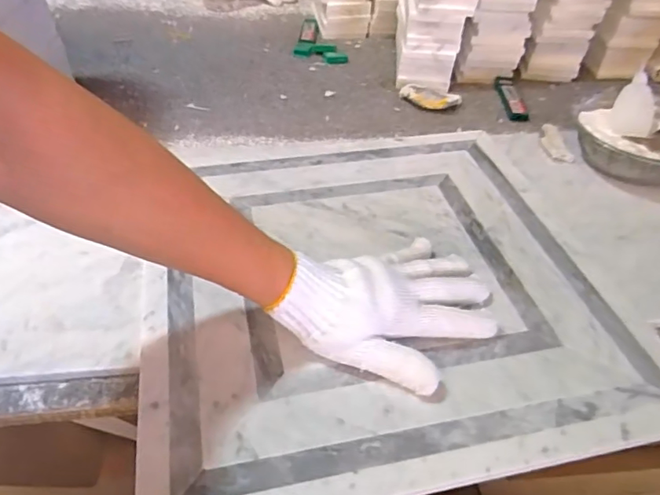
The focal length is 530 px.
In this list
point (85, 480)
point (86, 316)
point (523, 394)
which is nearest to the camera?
point (523, 394)

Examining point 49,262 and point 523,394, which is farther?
point 49,262

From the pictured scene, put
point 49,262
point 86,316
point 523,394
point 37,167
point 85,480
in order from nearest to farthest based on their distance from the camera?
point 37,167, point 523,394, point 86,316, point 49,262, point 85,480

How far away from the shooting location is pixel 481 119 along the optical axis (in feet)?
2.35

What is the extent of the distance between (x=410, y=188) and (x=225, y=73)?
1.270 ft

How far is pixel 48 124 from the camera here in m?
0.26

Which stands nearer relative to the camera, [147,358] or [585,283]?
[147,358]

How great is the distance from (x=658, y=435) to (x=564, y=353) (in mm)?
80

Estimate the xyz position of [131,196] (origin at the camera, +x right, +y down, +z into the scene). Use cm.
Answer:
(-10.8, -2.8, 28.9)

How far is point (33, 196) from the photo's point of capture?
0.905ft

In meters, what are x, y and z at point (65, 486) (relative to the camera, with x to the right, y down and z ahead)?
(-0.427, 0.386, 0.858)

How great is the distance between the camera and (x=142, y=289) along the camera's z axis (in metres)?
0.45

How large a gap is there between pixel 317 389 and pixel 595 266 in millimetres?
291

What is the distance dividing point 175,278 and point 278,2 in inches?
29.55

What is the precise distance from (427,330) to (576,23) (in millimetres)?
597

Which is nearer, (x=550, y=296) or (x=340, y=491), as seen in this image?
(x=340, y=491)

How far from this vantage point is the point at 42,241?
49.9 cm

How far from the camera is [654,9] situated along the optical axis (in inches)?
29.88

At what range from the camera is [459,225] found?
0.52 metres

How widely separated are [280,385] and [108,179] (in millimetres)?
185

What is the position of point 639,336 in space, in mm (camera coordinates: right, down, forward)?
(252, 73, 432)

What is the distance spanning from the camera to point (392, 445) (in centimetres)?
35.0

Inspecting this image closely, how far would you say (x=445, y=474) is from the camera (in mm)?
336
